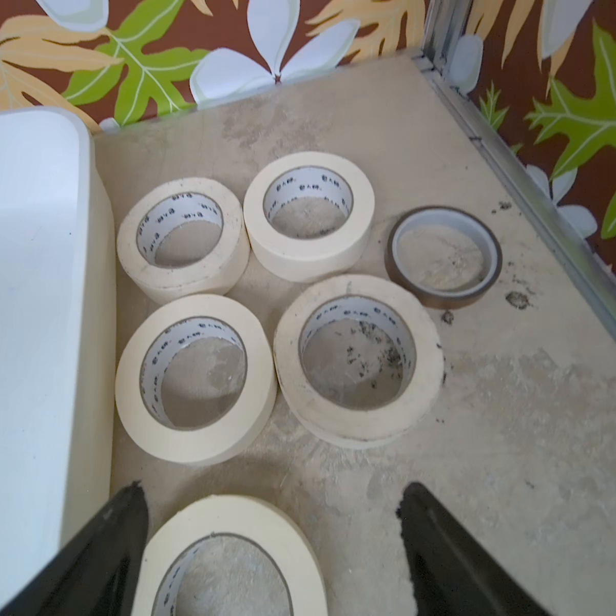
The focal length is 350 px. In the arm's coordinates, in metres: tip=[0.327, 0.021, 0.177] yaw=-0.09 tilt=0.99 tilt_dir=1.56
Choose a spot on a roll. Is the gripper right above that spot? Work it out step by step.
Roll: at (230, 555)
Where the gripper would land: (297, 514)
Gap right in the picture ≈ -0.045 m
Gap up in the picture ≈ -0.022 m
Picture right, in the arm's axes = (cos(yaw), sin(yaw)) = (cos(-0.09), sin(-0.09)) = (0.996, -0.090)
Picture up, in the arm's axes = (-sin(yaw), cos(yaw)) = (0.090, 0.996)
Move = gap right * picture right + gap up * picture up = -0.045 * (0.996, -0.090) + (-0.022) * (0.090, 0.996) = (-0.047, -0.018) m
Target = tip + move = (0.327, 0.021) + (-0.047, -0.018) = (0.280, 0.003) m
Length of the move = sqrt((-0.047)^2 + (-0.018)^2) = 0.050 m
Lined up (within 0.02 m)? 0.050 >= 0.02, so no
